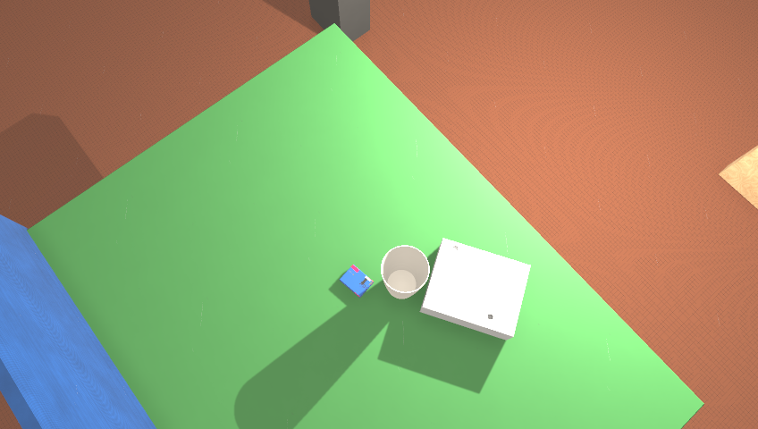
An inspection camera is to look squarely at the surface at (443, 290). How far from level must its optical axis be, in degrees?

roughly 90 degrees

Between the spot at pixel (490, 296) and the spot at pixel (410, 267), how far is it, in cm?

roughly 17.2 cm

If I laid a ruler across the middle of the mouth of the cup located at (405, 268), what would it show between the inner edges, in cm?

roughly 8.8 cm

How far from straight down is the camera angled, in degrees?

roughly 19 degrees

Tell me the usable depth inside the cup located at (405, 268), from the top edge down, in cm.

roughly 13.9 cm

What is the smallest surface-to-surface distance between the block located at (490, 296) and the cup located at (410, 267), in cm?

roughly 1.4 cm

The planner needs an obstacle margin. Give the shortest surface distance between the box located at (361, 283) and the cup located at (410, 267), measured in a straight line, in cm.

roughly 2.6 cm

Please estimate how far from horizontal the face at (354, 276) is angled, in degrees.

roughly 0 degrees

